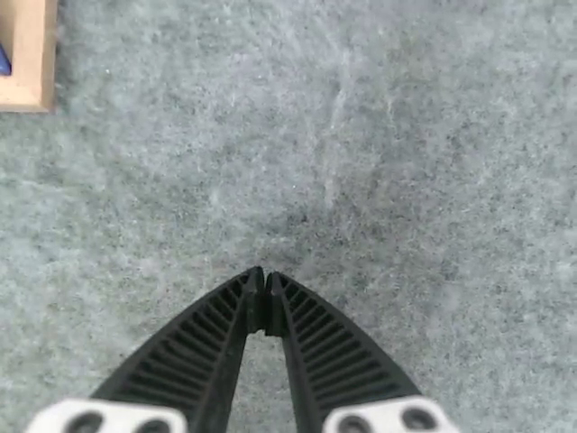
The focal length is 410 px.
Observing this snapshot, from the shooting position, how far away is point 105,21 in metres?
0.15

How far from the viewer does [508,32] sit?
18.0 centimetres

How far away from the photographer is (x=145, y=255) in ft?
0.49

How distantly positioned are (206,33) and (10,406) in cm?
15.3

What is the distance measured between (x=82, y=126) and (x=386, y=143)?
0.383ft

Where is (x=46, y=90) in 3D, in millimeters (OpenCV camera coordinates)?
(-88, -44, 143)

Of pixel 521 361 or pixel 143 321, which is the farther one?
pixel 521 361

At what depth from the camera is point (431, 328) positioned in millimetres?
166

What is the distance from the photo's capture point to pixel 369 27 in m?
0.17

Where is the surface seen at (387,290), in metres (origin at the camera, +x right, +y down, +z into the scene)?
(0.036, 0.029, 0.164)

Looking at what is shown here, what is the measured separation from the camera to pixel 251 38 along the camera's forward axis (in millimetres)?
161

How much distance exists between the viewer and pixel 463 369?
0.17 metres

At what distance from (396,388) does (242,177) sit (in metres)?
0.10

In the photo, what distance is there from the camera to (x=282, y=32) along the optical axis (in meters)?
0.16

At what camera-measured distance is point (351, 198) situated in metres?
0.16

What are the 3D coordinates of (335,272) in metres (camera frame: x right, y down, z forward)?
(0.015, 0.022, 0.161)

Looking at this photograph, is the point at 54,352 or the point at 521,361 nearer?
the point at 54,352

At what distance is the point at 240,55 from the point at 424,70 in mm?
77

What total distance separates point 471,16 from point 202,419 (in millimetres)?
186

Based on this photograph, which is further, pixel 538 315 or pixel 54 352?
pixel 538 315

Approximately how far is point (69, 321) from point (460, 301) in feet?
0.49
